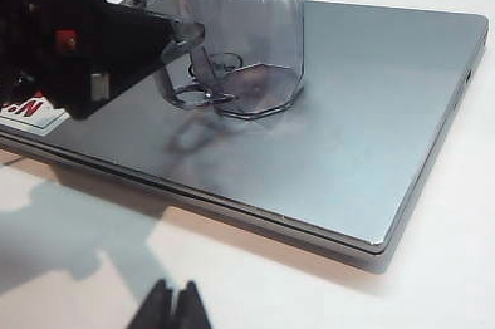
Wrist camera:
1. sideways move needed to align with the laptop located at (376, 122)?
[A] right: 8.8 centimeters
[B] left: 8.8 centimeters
[A] right: 8.8 centimeters
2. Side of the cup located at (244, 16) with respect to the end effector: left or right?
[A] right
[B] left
[A] right
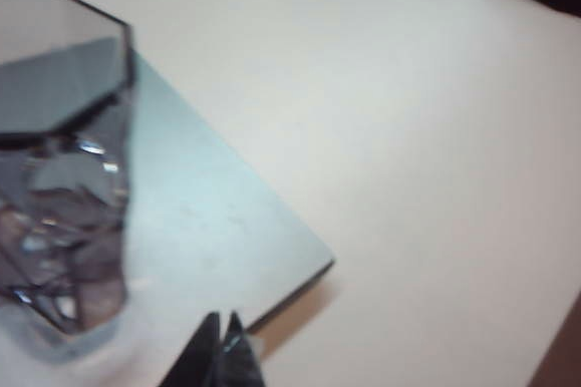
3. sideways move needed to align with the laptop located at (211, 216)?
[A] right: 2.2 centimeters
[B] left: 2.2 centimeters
[B] left: 2.2 centimeters
